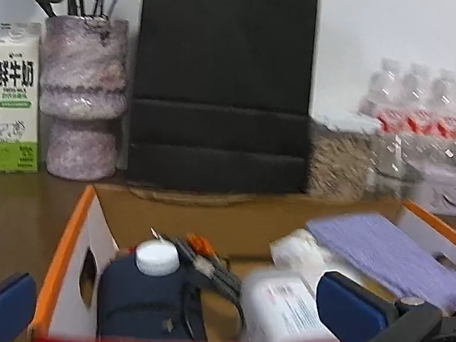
Q1. width of the white ribbed bottle cap at pixel (156, 257)?
[1] 0.100 m
[2] 0.181 m
[3] 0.031 m
[4] 0.055 m
A1. 3

Q2. Guess how far the milk carton is from the lens.
[1] 0.306 m
[2] 0.627 m
[3] 0.073 m
[4] 0.149 m
A2. 2

Q3. i need the depth for the white ribbed bottle cap at pixel (156, 257)
[1] 0.206 m
[2] 0.139 m
[3] 0.094 m
[4] 0.306 m
A3. 4

